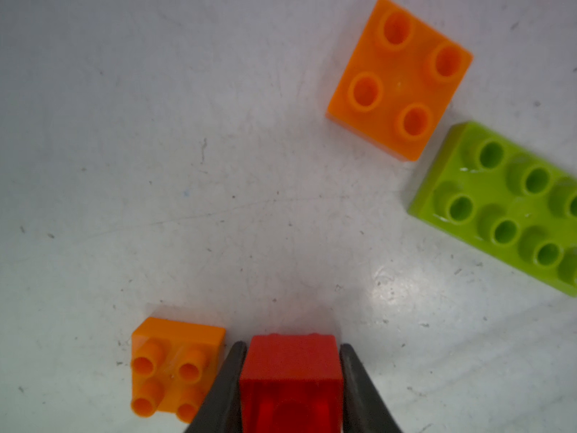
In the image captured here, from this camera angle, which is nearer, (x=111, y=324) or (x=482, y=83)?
(x=482, y=83)

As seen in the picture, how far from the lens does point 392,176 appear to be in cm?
8.1

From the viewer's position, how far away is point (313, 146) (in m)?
0.08

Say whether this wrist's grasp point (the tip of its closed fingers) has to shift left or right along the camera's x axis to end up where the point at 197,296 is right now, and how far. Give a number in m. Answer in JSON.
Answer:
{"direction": "left", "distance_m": 0.038}

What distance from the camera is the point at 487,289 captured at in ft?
0.29

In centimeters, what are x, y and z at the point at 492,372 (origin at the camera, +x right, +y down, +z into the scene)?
(8.2, 5.9, 9.4)

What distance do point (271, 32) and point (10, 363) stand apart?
15.5 centimetres

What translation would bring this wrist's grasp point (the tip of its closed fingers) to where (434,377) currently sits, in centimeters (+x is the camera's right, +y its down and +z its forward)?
(5.5, 1.0, 0.1)

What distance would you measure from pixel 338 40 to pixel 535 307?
0.11m

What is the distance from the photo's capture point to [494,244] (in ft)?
0.23

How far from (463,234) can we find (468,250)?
0.01 meters

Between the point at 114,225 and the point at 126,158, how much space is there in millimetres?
23

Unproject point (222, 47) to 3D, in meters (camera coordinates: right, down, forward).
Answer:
(-0.020, -0.048, 0.075)

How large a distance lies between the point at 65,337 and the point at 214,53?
0.12 metres

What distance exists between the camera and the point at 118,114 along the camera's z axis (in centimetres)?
8.1

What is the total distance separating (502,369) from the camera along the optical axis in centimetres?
9.4

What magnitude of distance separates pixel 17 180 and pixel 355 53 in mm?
117

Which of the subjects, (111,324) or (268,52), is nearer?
(268,52)

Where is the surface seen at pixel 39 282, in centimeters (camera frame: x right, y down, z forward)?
(-9.3, 2.3, 9.4)

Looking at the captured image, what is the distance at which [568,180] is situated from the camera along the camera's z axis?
0.230 ft

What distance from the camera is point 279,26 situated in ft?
0.24

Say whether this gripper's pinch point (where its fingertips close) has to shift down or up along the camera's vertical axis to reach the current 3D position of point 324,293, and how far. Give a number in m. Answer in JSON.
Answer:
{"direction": "up", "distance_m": 0.024}

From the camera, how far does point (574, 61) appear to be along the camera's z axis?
2.81 inches

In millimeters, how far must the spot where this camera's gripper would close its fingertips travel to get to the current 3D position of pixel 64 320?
91
